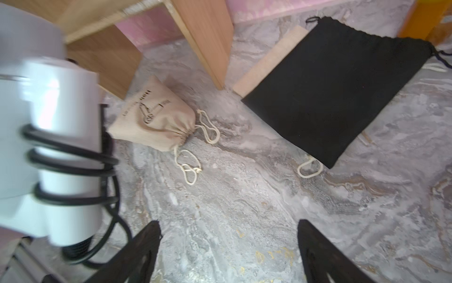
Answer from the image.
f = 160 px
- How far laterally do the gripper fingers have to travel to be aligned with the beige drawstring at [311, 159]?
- Right 0.142 m.
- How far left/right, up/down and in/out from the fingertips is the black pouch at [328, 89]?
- Right 0.181 m, then up 0.035 m, then forward 0.230 m.
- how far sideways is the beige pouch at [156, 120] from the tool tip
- Left 0.157 m.
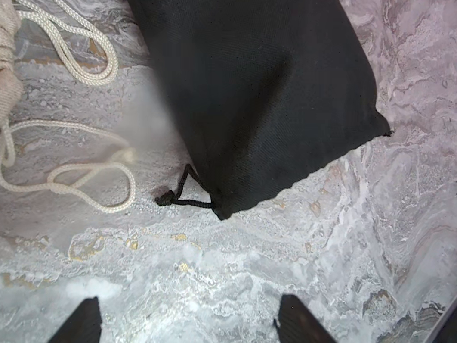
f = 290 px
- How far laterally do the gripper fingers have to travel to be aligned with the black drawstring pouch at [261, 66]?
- Right 0.042 m.
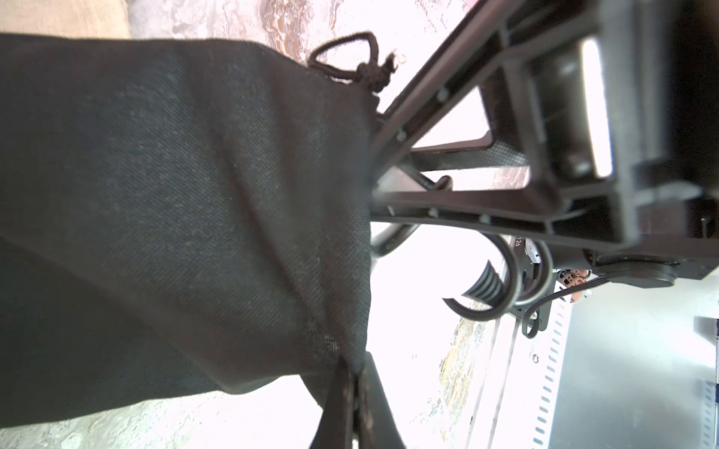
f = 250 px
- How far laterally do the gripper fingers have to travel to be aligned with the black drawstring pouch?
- Left 0.055 m.
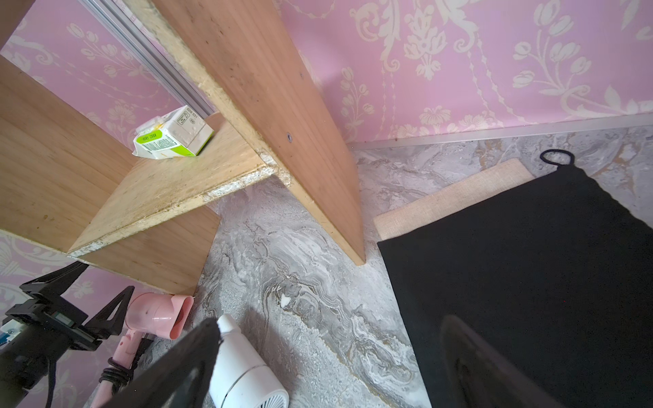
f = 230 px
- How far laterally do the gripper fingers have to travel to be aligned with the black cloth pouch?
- Right 0.212 m.
